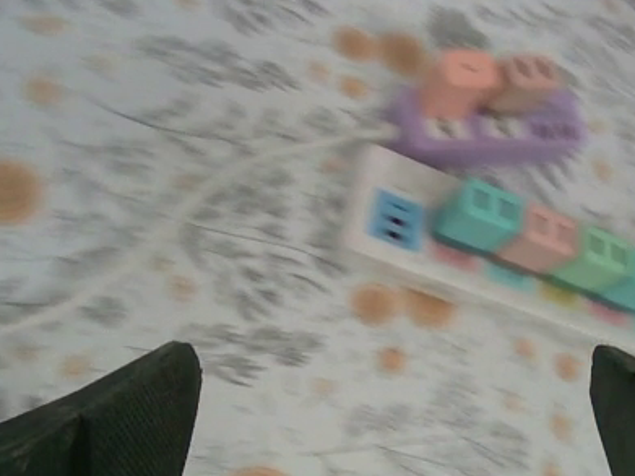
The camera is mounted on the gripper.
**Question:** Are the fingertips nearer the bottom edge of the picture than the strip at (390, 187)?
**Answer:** Yes.

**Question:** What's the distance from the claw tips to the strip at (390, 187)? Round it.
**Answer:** 0.27 meters in a straight line.

